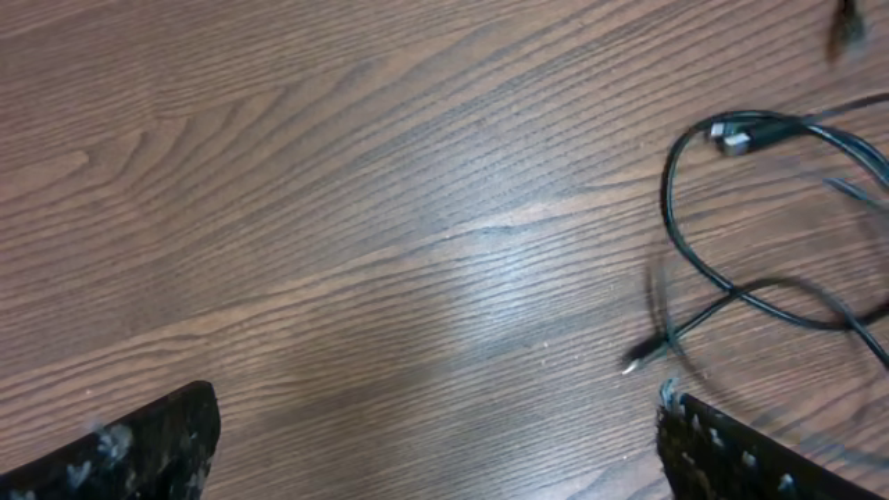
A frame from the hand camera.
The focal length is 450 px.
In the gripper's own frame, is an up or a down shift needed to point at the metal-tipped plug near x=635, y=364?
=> Down.
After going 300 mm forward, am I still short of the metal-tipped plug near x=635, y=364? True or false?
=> false
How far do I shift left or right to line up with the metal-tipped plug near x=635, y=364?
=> 11.4 cm to the right.
